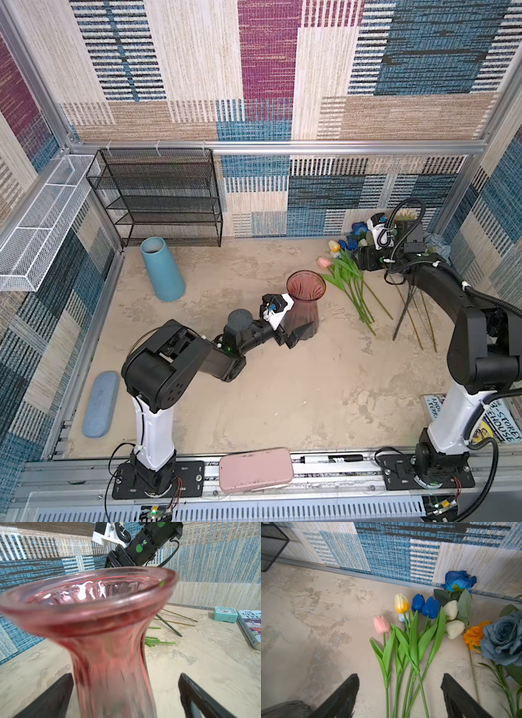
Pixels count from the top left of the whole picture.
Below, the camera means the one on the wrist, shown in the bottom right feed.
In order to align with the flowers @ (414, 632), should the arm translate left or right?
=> right
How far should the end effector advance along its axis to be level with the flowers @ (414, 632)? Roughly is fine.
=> 13 centimeters
